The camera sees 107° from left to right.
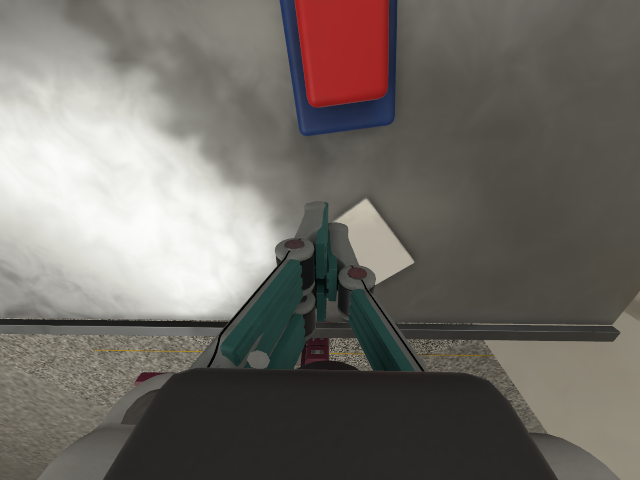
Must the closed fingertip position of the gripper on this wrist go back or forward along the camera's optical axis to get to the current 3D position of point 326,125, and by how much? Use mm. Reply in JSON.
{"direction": "forward", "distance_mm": 110}

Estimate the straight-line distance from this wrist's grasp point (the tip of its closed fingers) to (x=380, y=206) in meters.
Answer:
0.21

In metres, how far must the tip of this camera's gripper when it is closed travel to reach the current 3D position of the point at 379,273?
0.26

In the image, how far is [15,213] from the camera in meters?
0.34

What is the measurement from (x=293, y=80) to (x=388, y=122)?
0.332 feet

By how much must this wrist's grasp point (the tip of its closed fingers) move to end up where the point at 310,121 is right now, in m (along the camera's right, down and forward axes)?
(-0.013, -0.125, 0.109)

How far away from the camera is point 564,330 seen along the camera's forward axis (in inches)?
16.26

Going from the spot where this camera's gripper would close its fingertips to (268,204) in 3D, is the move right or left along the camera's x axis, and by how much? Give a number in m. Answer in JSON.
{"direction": "left", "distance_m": 0.074}

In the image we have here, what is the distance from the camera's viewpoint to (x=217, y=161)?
301 mm

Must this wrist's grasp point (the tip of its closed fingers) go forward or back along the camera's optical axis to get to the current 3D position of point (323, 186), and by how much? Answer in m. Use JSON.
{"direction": "forward", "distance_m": 0.181}

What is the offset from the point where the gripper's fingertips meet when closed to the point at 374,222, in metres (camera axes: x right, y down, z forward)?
(0.071, -0.029, 0.195)

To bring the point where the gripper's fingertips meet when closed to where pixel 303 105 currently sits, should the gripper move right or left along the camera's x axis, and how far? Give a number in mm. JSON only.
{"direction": "left", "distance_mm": 20}

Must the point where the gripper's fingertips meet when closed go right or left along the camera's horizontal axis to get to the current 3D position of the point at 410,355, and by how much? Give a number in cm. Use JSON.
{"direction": "right", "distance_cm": 2.1}

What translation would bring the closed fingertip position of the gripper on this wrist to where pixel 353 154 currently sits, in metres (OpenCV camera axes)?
(0.038, -0.110, 0.161)

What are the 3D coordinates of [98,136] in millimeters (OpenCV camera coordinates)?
(-269, -126, 290)

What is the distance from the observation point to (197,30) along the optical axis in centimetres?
24.1

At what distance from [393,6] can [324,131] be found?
0.11 meters

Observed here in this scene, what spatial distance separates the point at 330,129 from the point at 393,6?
10.7 cm

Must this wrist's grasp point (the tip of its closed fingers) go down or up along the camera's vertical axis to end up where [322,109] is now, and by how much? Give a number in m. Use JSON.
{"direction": "up", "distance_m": 0.134}

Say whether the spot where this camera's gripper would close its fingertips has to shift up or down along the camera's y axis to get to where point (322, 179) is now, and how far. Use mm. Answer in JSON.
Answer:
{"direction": "up", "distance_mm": 83}
